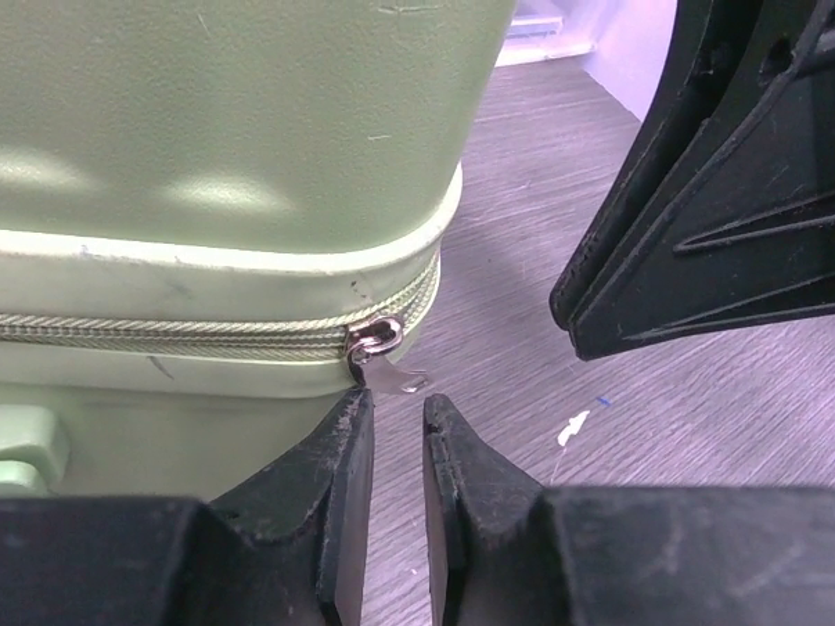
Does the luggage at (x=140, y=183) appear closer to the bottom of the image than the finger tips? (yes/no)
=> No.
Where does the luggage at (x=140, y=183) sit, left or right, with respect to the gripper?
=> Pretty sure it's left.
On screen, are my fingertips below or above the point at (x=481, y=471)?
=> The fingertips appear above the point at (x=481, y=471) in the image.
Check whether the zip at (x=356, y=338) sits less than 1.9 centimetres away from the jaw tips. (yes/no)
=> No.
